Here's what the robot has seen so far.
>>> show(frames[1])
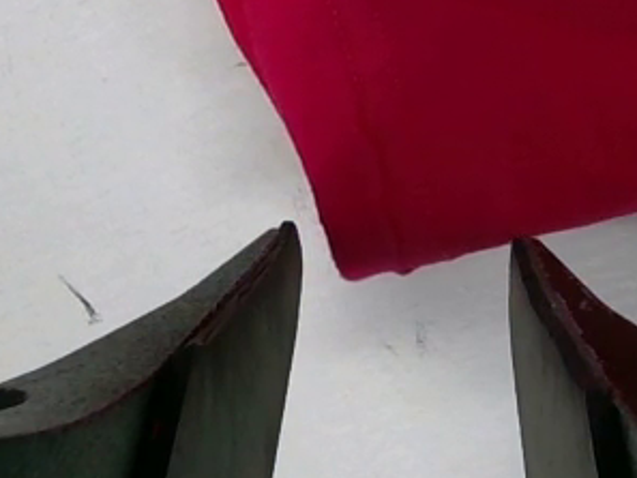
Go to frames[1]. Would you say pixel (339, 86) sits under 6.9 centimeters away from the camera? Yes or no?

No

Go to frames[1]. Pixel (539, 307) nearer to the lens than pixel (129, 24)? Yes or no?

Yes

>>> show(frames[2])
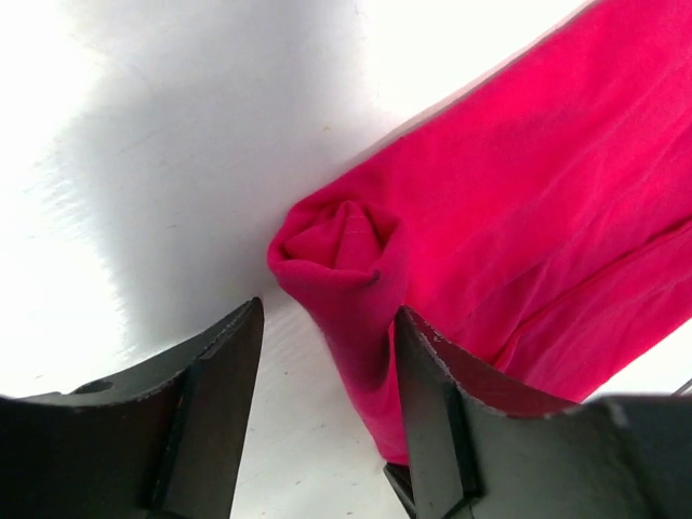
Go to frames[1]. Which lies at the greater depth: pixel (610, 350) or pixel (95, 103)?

pixel (95, 103)

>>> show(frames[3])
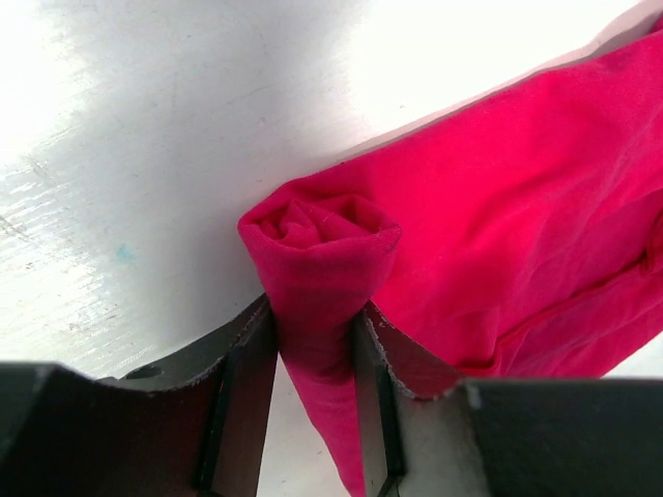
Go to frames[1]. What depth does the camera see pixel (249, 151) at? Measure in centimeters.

17.0

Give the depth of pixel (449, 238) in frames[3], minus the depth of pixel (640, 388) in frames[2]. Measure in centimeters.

-16.1

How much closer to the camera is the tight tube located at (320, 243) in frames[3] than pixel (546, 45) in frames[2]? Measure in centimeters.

2.4

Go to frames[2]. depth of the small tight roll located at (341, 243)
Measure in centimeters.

14.4

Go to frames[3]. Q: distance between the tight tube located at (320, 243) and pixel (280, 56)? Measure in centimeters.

5.7

